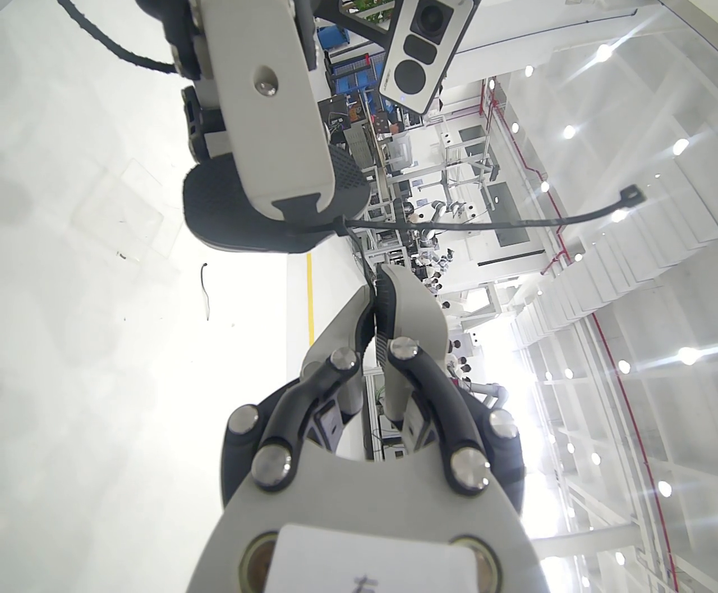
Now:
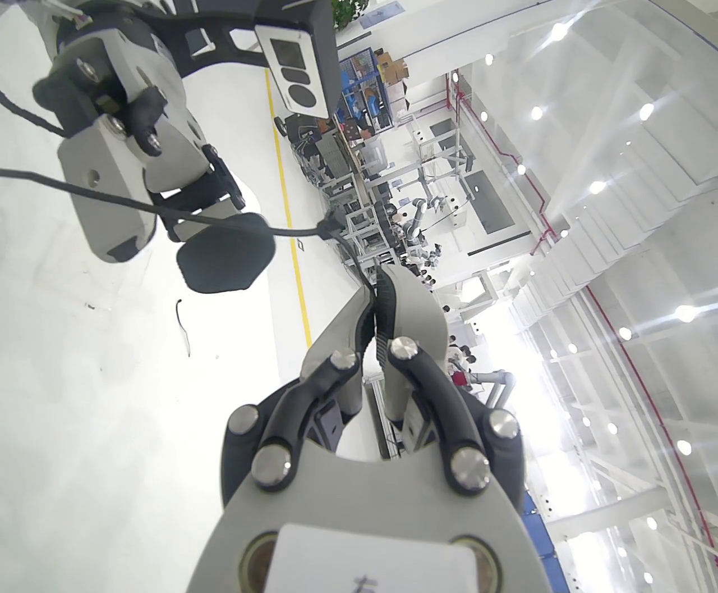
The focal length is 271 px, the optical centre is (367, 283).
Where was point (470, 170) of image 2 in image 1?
[494, 180]
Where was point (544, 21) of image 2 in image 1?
[590, 40]
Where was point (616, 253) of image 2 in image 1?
[628, 285]
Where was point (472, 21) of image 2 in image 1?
[518, 30]
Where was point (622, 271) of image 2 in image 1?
[631, 304]
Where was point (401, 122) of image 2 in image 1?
[430, 122]
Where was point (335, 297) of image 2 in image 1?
[343, 290]
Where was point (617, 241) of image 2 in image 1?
[631, 273]
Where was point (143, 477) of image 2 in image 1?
[152, 433]
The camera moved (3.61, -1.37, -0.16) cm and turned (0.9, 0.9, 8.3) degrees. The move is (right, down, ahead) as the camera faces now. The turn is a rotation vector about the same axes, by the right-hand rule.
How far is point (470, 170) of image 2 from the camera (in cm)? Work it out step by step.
Same point in image 1: (494, 180)
Lens distortion: small
With the camera's turn undone = (494, 180) rotated by (-0.9, -0.9, -8.3) degrees = (472, 169)
Shift in x = 472 - 470 = 2 px, too small to triangulate
Depth by eye ≈ 590.0 cm
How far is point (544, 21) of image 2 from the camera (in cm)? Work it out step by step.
Same point in image 1: (590, 40)
Lens distortion: too large to triangulate
Depth by eye ≈ 435.4 cm
